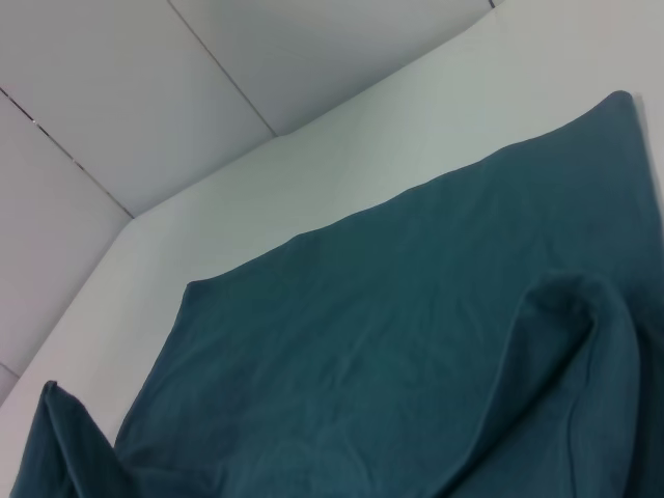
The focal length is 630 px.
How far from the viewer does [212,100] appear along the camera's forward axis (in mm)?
1019

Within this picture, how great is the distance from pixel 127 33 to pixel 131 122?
16.5 centimetres

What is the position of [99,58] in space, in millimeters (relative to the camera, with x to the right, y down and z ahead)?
(-379, -307, 1009)

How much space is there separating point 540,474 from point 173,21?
2.751 ft

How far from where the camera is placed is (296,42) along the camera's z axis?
920 millimetres

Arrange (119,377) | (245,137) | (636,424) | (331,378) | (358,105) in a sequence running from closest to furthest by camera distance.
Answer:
1. (636,424)
2. (331,378)
3. (119,377)
4. (358,105)
5. (245,137)

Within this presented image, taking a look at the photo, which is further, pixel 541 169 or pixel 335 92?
pixel 335 92

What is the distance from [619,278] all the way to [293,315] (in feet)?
1.001

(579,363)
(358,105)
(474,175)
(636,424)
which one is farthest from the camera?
(358,105)

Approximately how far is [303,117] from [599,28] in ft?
1.584

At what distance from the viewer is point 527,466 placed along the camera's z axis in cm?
33.4

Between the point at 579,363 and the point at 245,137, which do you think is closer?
the point at 579,363

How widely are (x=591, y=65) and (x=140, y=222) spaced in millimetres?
861

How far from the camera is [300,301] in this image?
2.004ft

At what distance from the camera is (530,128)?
58.1 centimetres

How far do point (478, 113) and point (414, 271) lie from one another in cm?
22.6

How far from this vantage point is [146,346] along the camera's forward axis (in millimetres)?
764

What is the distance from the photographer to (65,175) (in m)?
1.156

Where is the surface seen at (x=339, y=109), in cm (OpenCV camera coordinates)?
(0.3, -21.5, 95.3)

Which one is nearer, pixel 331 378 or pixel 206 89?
pixel 331 378

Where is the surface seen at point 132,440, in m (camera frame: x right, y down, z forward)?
(-0.200, 0.184, 0.618)

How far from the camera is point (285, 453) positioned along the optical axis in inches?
18.23

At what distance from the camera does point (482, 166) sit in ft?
1.903
